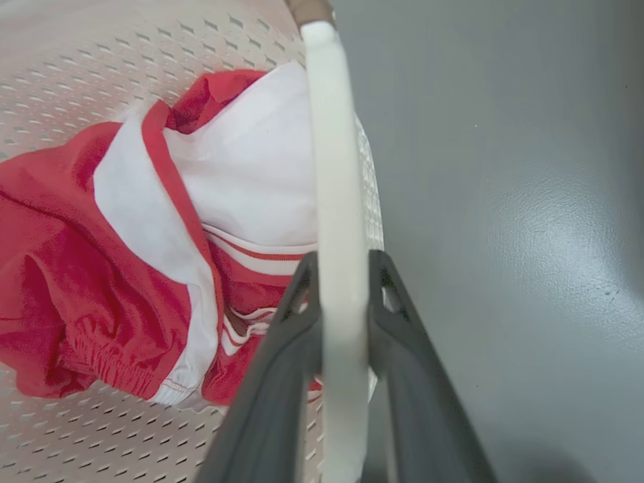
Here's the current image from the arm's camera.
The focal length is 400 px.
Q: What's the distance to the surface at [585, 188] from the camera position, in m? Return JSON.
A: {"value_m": 0.20}
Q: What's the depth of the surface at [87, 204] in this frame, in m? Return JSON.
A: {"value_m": 0.21}
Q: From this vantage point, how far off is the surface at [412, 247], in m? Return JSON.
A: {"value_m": 0.23}
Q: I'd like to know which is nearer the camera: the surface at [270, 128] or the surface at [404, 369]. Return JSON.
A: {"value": "surface at [404, 369]"}
